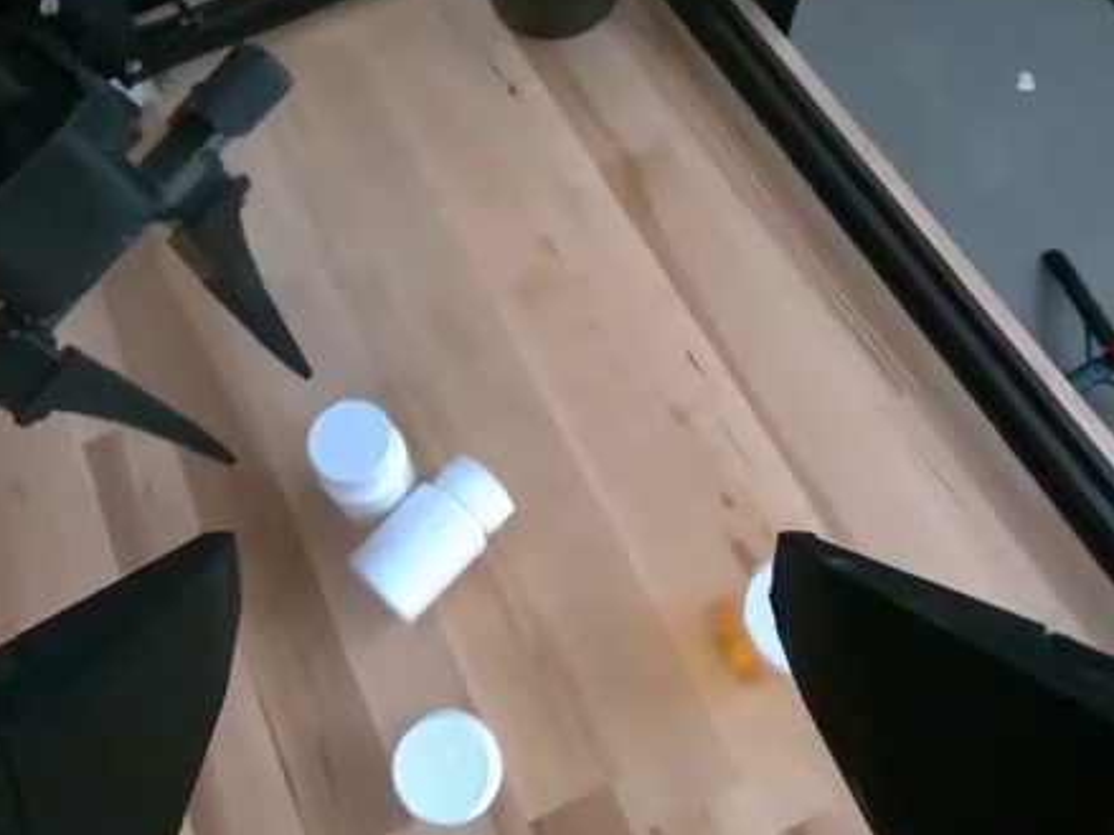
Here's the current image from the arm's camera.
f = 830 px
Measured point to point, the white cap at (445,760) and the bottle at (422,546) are 9.0 centimeters apart.
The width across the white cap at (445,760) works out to 3.9 centimeters.
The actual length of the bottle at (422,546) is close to 6.9 centimeters.
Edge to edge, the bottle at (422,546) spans 3.8 centimeters.
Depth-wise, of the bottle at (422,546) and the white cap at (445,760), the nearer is the white cap.
